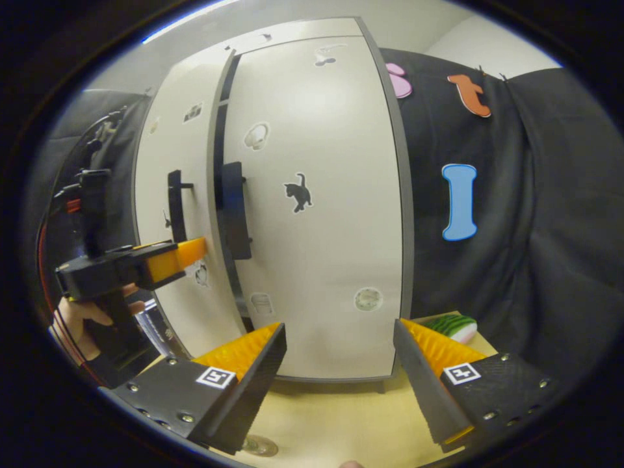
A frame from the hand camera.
Now find how far the spot at (394, 144) is from the spot at (402, 219). Measure in inches.

about 4.6 in

If you stretched a string from the spot at (442, 329) straight to the spot at (474, 142), how long would it be? Measure in inches.

about 27.9 in

Distance of the spot at (474, 142) from the lens? Measure in inches.

about 19.5 in

Give me the depth of the spot at (387, 246). Measure in inches.

about 10.3 in

what depth is the spot at (190, 150) at
Measure in inches.

about 8.8 in

Tell which is farther away: the spot at (323, 255) or the spot at (442, 329).

the spot at (442, 329)

Could you work out the distance between the spot at (387, 246) and the spot at (323, 255)? Measure in inches.

about 3.4 in

